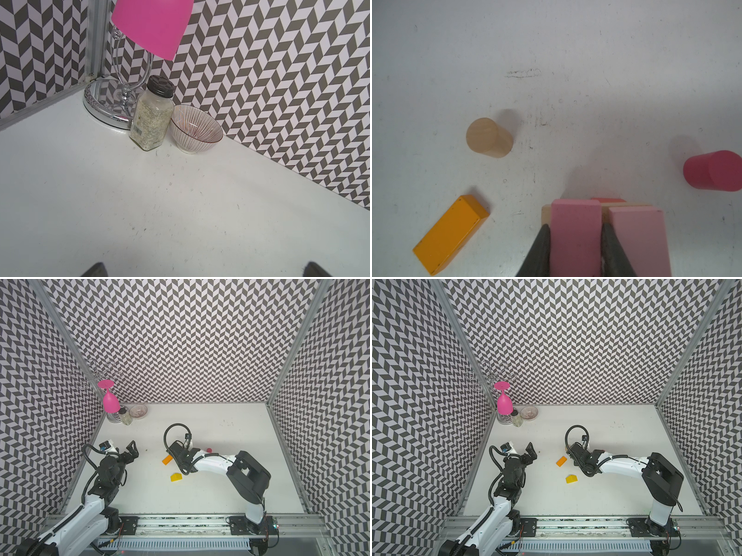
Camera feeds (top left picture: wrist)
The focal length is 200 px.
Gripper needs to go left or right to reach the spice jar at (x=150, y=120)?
left
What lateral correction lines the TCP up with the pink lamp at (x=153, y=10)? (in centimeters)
left: 4.8 centimeters
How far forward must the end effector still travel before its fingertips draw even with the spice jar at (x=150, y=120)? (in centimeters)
25.7 centimeters
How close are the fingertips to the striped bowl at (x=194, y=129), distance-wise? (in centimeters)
36.7 centimeters
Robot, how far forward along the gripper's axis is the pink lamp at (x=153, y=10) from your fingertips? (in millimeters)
197 millimeters
